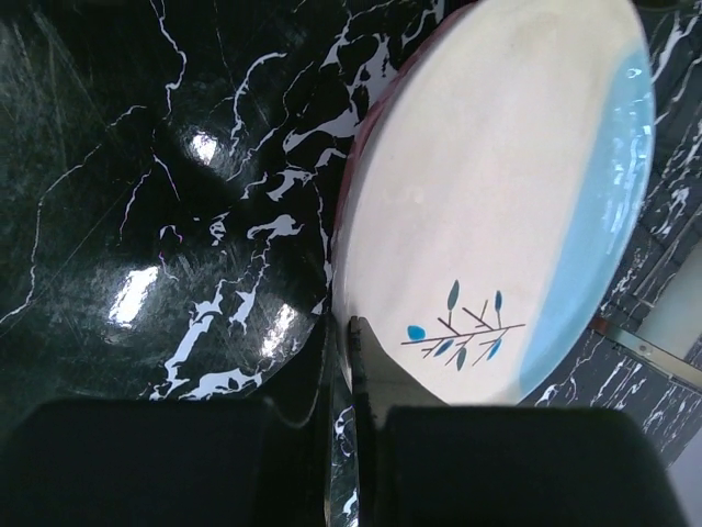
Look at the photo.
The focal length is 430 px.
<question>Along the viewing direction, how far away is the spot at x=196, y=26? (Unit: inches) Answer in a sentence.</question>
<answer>Looking through the camera, the spot at x=196, y=26 is about 5.2 inches away.</answer>
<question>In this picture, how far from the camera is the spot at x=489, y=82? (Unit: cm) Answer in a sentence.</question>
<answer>In this image, the depth of the spot at x=489, y=82 is roughly 17.3 centimeters.</answer>
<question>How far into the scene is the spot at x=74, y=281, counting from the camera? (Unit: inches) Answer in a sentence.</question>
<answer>Along the camera's viewing axis, the spot at x=74, y=281 is 5.8 inches out.</answer>
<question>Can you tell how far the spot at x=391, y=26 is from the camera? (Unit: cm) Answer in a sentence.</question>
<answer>The spot at x=391, y=26 lies at roughly 16.4 centimeters from the camera.</answer>
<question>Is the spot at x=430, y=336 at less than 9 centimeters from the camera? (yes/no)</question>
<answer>no</answer>
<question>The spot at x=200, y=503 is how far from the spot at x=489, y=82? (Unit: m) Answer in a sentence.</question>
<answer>The actual distance between the spot at x=489, y=82 and the spot at x=200, y=503 is close to 0.183 meters.</answer>
